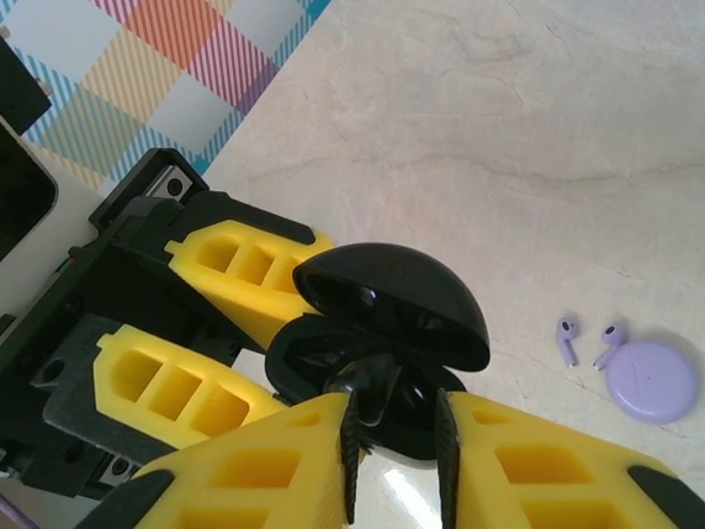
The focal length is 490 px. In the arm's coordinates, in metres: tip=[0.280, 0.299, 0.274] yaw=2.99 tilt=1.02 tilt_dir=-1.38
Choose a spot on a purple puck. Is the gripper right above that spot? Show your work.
Purple puck: at (651, 379)
Spot straight below the gripper: (417, 421)
Offset right in the picture ~ 0.038 m
Offset up in the picture ~ 0.041 m
Picture right, in the arm's axes = (cos(yaw), sin(yaw)) = (cos(2.99), sin(2.99)) = (-0.989, 0.151)
Picture up, in the arm's axes = (-sin(yaw), cos(yaw)) = (-0.151, -0.989)
Move = offset right * picture right + offset up * picture up = 0.038 * (-0.989, 0.151) + 0.041 * (-0.151, -0.989) = (-0.044, -0.035) m
Target = tip + move = (0.280, 0.299) + (-0.044, -0.035) = (0.236, 0.264) m
Distance to move = sqrt((-0.044)**2 + (-0.035)**2) = 0.056 m
Lined up (within 0.02 m)? 0.056 >= 0.02, so no
